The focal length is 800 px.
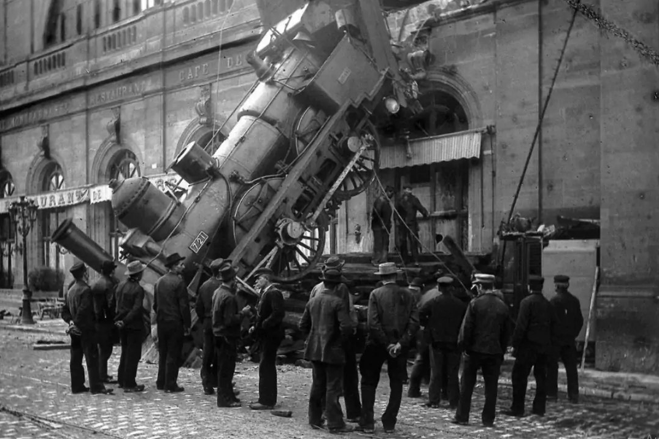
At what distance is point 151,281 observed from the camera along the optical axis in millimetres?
13557

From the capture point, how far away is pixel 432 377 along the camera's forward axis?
32.8 feet

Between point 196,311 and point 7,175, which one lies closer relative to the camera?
point 196,311

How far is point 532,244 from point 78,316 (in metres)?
6.91

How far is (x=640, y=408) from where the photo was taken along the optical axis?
32.4 ft

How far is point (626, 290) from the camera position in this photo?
12.5 meters

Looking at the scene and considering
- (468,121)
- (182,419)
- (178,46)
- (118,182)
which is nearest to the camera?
(182,419)

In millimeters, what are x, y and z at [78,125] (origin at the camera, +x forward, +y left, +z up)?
(26725, 8365, 3136)

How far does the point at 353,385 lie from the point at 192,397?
2642 mm

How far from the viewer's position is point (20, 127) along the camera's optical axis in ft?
96.5

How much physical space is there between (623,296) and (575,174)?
294 centimetres

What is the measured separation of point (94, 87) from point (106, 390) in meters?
17.0

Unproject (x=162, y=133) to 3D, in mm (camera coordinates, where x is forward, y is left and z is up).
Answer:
(23316, 4857, 2486)

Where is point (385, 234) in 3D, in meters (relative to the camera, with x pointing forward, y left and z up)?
(15.58, -1.08, -0.29)

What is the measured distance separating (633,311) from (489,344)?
4682 millimetres

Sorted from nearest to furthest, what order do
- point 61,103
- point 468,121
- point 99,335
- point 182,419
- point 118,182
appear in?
point 182,419 < point 99,335 < point 118,182 < point 468,121 < point 61,103

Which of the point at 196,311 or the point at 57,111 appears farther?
the point at 57,111

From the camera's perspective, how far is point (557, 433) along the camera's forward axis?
8248mm

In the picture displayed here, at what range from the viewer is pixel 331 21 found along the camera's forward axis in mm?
14375

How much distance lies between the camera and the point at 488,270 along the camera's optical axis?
13982mm

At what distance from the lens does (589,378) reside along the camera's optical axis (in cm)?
1184

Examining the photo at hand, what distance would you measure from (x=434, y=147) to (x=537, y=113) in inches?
98.8

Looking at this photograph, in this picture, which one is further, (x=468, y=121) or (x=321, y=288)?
(x=468, y=121)
